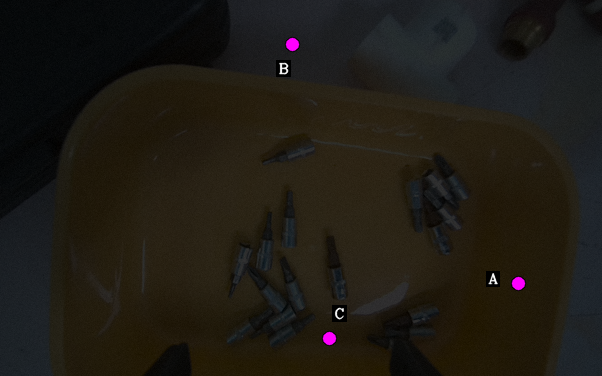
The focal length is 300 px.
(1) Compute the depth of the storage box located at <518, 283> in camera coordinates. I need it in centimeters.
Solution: Judging by eye, the storage box located at <518, 283> is 18.0 cm from the camera.
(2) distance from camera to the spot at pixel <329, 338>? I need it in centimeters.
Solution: The spot at pixel <329, 338> sits 20.8 cm from the camera.
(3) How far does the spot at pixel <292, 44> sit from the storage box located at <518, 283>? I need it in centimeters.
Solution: The vector from the storage box located at <518, 283> to the spot at pixel <292, 44> has a length of 19.1 cm.
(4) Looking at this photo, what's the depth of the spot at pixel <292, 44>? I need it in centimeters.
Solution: The camera is separated from the spot at pixel <292, 44> by 19.3 cm.
